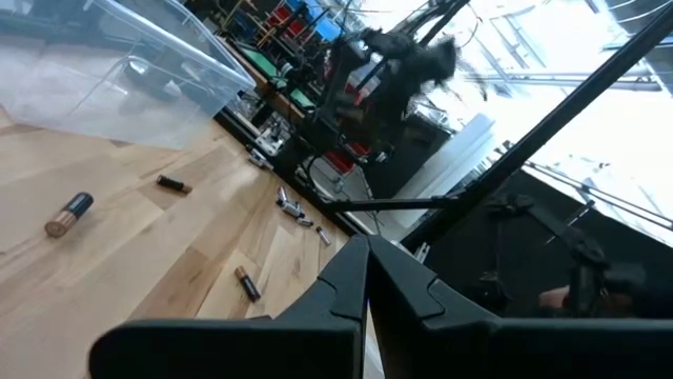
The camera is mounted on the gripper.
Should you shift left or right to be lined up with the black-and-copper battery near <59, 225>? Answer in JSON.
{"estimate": "left"}
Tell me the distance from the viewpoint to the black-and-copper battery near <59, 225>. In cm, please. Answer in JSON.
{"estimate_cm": 26.0}
